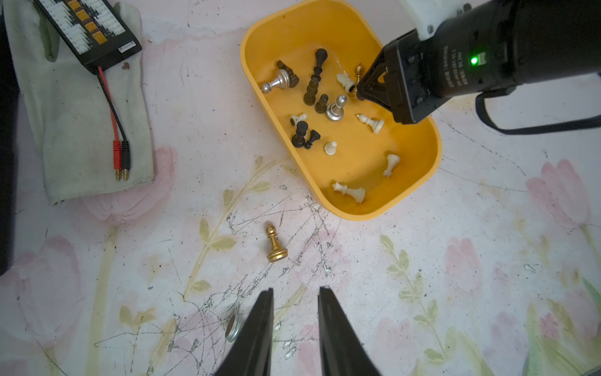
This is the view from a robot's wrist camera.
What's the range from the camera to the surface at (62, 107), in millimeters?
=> 241 millimeters.
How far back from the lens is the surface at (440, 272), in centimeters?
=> 28.0 centimeters.
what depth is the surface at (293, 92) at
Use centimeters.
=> 29.9 centimeters.
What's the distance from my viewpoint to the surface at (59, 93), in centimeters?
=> 24.6 centimeters.
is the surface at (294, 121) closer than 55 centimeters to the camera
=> Yes.
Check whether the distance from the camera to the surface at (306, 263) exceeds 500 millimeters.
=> No.
